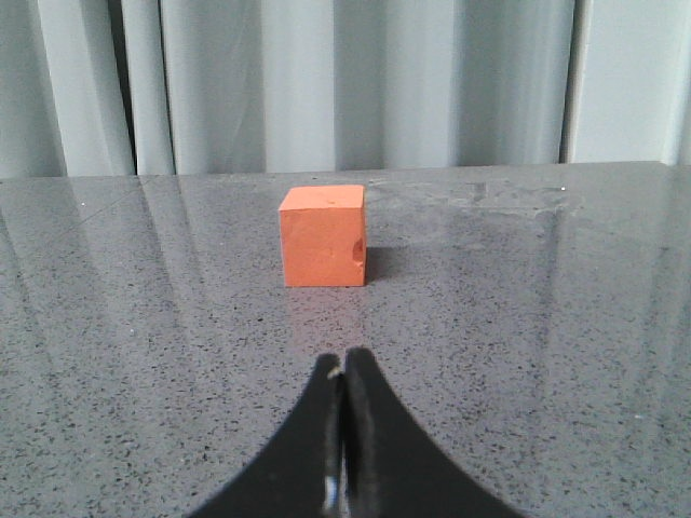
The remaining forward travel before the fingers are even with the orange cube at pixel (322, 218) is 0.261m.
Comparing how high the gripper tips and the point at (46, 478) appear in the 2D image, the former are higher.
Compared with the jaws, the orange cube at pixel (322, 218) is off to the left.
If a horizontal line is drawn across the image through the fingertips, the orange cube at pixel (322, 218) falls above it.
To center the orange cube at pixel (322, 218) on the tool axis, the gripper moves 0.019m to the left and 0.042m down.
